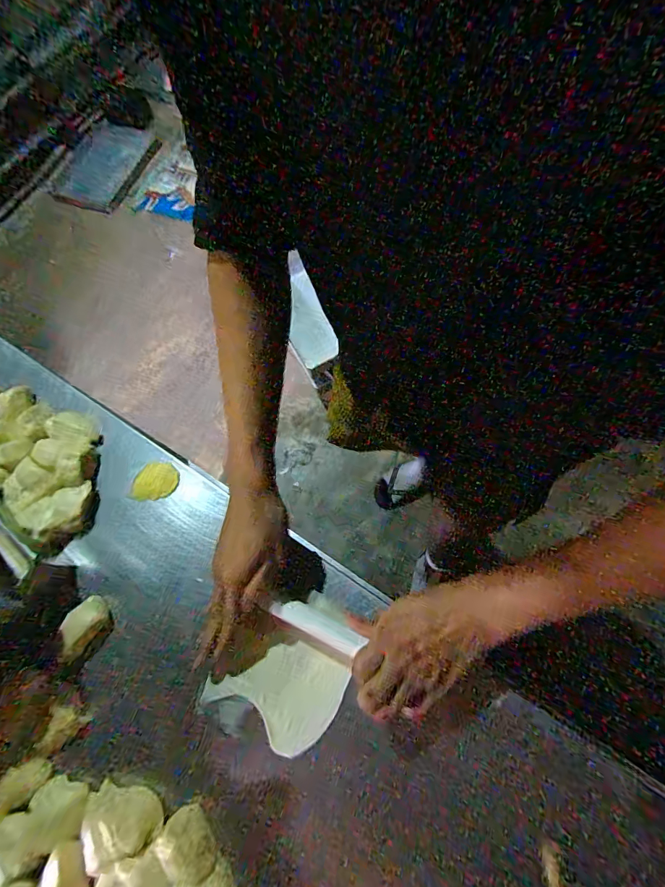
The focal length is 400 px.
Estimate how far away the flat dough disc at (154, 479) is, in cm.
50.4
